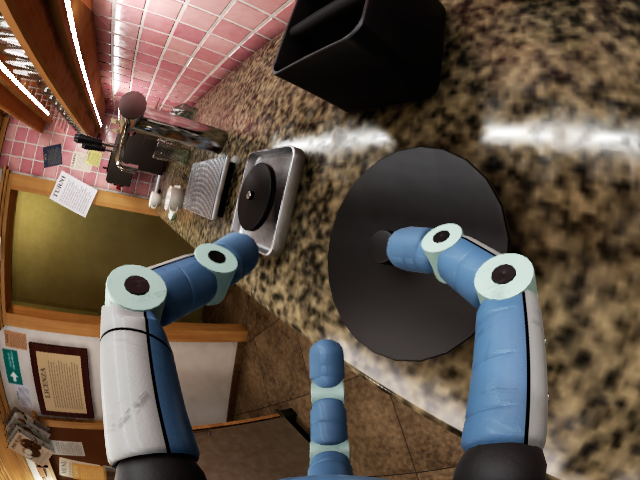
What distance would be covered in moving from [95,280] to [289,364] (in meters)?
2.403

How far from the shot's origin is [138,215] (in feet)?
9.381

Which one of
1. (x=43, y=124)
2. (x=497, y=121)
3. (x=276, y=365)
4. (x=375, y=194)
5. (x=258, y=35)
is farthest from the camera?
(x=276, y=365)

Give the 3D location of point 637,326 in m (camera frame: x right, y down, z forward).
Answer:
(0.212, 0.058, 0.111)

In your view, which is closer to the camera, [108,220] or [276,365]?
[276,365]

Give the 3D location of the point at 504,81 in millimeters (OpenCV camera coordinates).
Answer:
(169, -145, 210)

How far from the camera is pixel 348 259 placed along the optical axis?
0.978 ft

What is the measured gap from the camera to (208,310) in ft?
11.011

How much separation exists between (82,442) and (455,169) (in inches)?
125.52

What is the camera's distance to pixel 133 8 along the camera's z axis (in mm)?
514

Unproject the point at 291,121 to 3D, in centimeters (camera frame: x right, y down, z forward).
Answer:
(-4.9, -20.6, 49.0)

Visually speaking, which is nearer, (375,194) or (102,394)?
(102,394)

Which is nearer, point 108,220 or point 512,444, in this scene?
point 512,444

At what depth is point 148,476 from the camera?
34 millimetres

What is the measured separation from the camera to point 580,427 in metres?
0.124

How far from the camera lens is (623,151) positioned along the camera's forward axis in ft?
0.424

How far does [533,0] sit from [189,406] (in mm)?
3071

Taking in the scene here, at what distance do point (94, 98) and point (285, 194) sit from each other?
1343mm

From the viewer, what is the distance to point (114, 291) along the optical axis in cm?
6.3

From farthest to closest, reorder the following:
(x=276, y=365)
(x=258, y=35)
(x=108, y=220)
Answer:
(x=108, y=220), (x=276, y=365), (x=258, y=35)

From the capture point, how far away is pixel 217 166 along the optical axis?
67.8cm

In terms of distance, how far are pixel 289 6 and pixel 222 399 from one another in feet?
9.659

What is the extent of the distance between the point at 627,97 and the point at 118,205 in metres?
2.246
